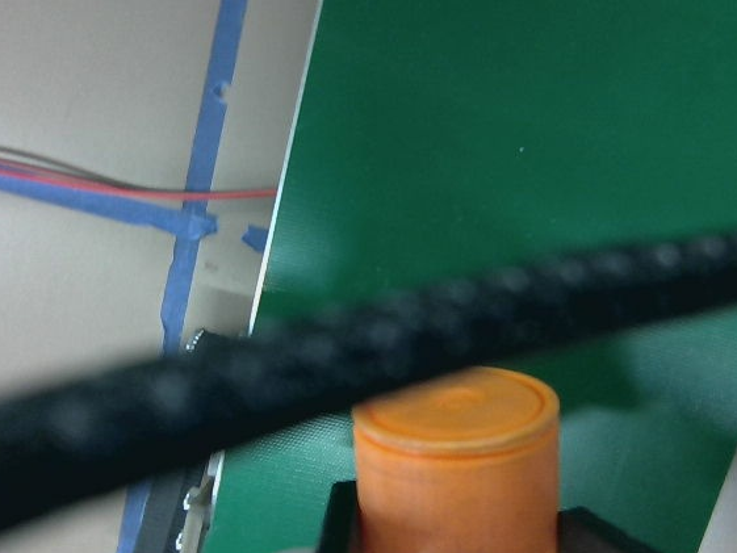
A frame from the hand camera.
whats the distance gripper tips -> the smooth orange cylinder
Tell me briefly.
Distance is 3.6 cm.
